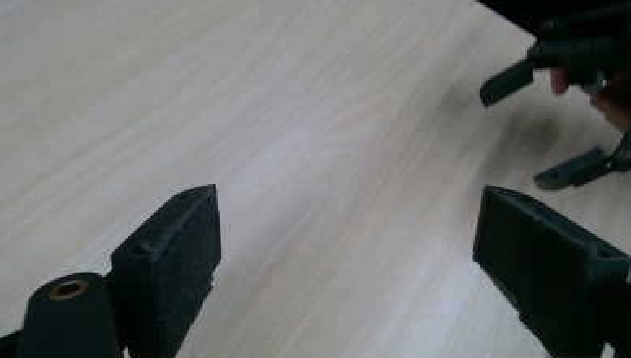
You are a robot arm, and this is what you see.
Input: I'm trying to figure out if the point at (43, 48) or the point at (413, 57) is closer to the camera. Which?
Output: point at (43, 48)
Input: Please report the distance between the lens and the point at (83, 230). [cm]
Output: 21.4
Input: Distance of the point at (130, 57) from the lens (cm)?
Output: 28.2
